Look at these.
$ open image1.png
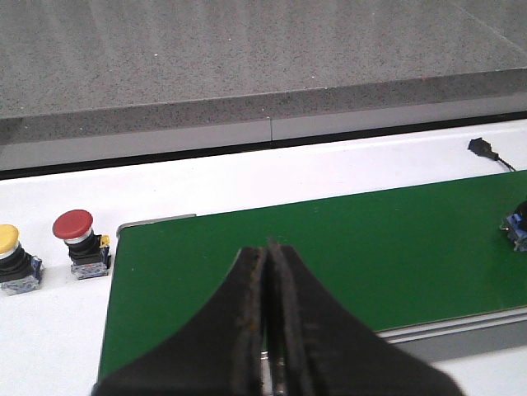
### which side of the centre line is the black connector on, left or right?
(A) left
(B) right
B

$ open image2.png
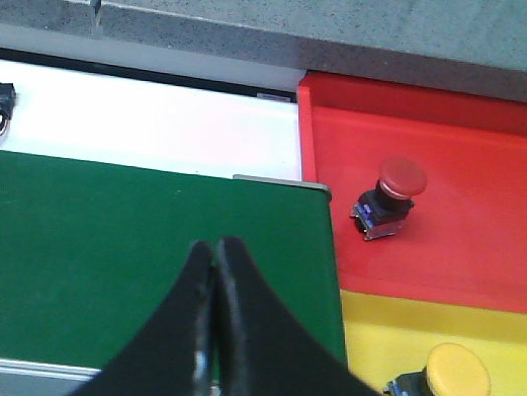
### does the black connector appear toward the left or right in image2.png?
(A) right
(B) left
B

